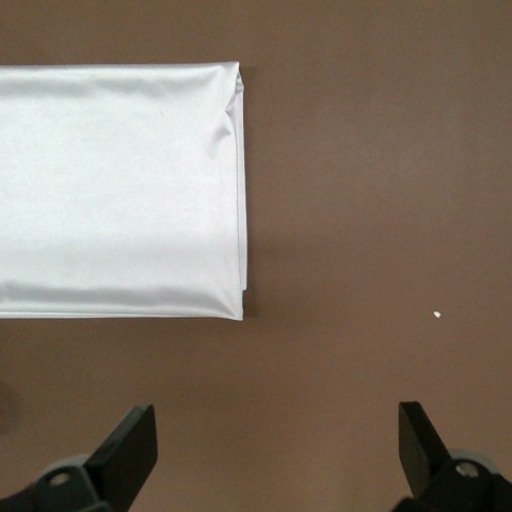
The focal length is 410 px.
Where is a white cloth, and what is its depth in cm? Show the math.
Location: (105, 189)
Opposite edges: (104, 66), (104, 316)
Apparent size = 316 - 66 = 250 px
True size ~ 34.6 cm
Distance = focal length * true size / apparent size = 410 * 34.6 / 250 = 56.7 cm
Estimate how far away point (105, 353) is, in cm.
61.4
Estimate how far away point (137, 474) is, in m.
0.132
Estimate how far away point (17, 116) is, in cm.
56.3
